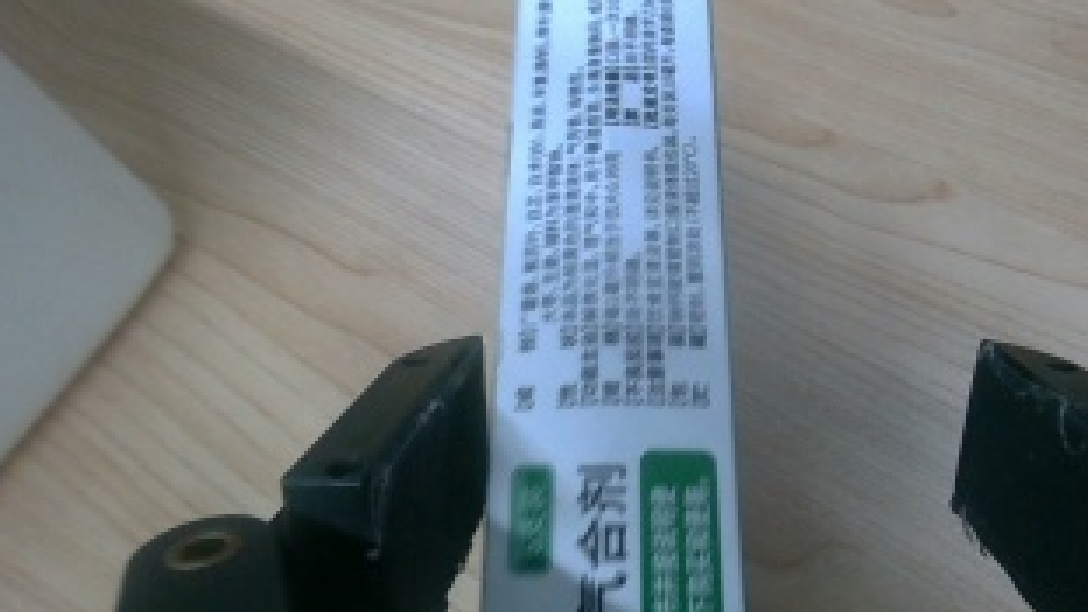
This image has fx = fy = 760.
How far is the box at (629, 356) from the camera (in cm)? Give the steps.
True size ≈ 2.6 cm
Endpoints: (498, 356), (729, 356)
Size in the image = 729 - 498 = 231 px
Distance = focal length · true size / size in the image = 760 · 2.6 / 231 = 8.6 cm
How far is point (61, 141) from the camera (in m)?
0.157
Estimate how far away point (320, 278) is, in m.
0.198
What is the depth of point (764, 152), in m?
0.206
